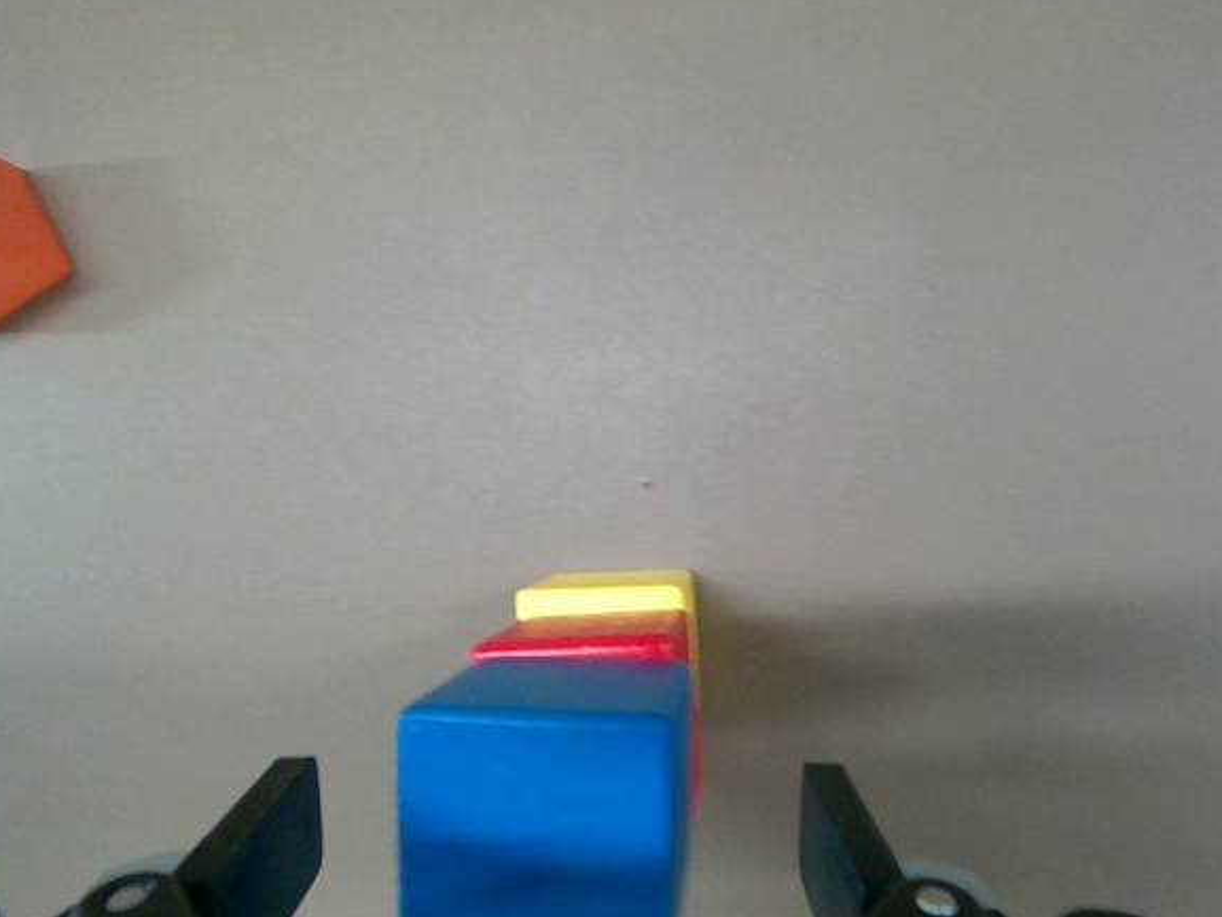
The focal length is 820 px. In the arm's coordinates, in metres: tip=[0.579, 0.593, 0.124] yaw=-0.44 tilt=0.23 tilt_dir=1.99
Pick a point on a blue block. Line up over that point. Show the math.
Blue block: pixel (541, 767)
Where the gripper would land: (569, 784)
Error right in the image ≈ 0.001 m
Error up in the image ≈ 0.012 m
Image right, in the arm's axes = (cos(yaw), sin(yaw)) = (cos(-0.44), sin(-0.44)) = (0.905, -0.426)
Image up, in the arm's axes = (-sin(yaw), cos(yaw)) = (0.426, 0.905)
Move = error right × image right + error up × image up = 0.001 × (0.905, -0.426) + 0.012 × (0.426, 0.905) = (0.006, 0.010) m
New position = tip + move = (0.579, 0.593) + (0.006, 0.010) = (0.585, 0.603) m
Length of the move = √(0.006² + 0.010²) = 0.012 m
Lined up already (within 0.02 m)? 0.012 < 0.02, so yes
